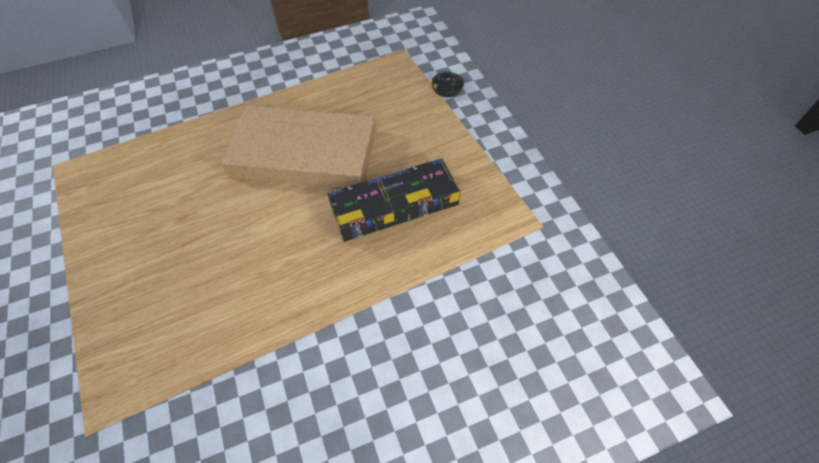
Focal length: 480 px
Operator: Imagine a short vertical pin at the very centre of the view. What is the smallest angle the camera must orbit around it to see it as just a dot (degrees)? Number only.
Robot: 33
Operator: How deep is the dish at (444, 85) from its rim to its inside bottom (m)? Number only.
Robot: 0.008
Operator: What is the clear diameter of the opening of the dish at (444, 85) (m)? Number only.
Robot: 0.054
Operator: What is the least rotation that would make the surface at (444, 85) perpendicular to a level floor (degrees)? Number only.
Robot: 90
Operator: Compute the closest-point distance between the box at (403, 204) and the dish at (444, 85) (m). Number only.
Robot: 0.162
